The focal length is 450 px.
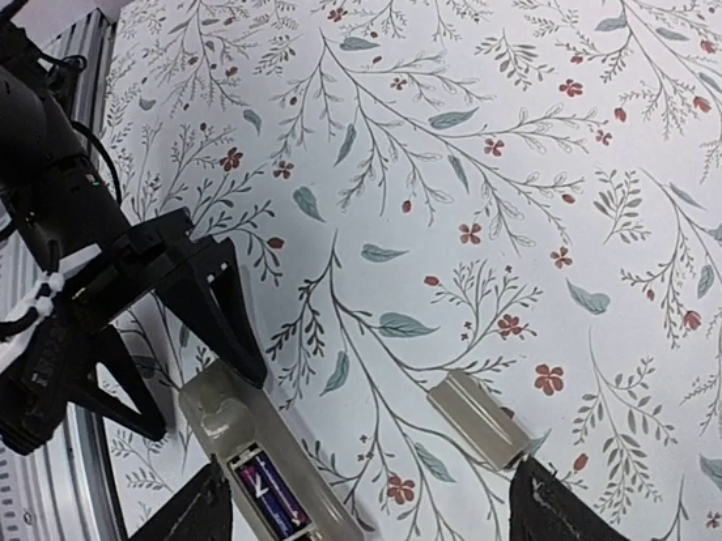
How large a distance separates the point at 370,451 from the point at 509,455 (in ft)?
0.235

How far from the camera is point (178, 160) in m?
0.324

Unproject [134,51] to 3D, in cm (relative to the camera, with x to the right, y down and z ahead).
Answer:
(-24.9, -23.7, 40.4)

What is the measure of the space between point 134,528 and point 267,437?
5.09 inches

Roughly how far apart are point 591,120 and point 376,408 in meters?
0.227

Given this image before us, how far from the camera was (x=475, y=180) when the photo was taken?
26.2cm

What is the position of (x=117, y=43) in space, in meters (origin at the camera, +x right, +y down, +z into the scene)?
(-0.287, -0.263, 0.422)

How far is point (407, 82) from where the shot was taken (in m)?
0.300

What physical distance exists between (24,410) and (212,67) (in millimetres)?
331

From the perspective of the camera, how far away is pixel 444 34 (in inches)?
12.21

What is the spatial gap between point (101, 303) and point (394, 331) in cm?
15.2

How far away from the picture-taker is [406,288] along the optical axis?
24.9cm

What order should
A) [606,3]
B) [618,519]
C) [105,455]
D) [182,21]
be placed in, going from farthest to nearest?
[182,21], [606,3], [105,455], [618,519]

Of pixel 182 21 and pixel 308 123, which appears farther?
pixel 182 21

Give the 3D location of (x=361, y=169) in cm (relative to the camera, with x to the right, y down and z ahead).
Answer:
(0.0, -6.5, 28.2)

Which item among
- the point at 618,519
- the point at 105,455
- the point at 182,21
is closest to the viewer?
the point at 618,519

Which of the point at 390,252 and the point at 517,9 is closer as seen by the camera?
the point at 390,252

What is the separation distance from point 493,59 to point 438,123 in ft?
0.242

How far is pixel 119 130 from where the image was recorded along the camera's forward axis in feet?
1.173

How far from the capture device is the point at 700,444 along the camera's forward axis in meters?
0.180

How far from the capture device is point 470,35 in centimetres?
30.5

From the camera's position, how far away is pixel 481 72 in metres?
0.289

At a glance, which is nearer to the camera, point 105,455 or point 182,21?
point 105,455
